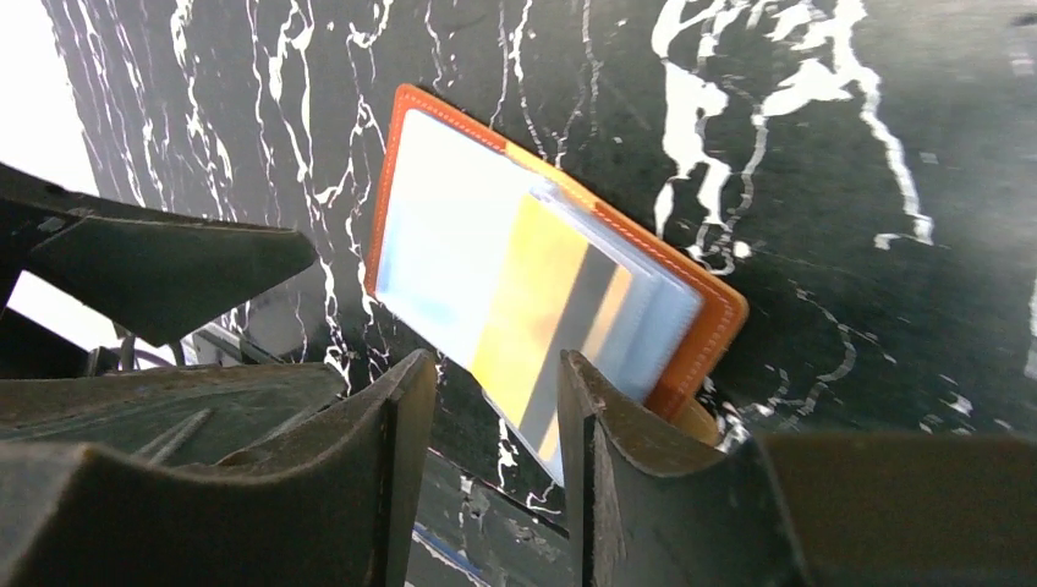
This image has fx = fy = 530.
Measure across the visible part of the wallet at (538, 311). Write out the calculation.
Actual size: about 17.0 cm
Edges: (378, 201), (717, 434)
Apparent size = sqrt((717 - 378)^2 + (434 - 201)^2) = 411 px
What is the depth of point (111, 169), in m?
0.469
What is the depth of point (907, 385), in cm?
14.0
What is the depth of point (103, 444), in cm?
13.2
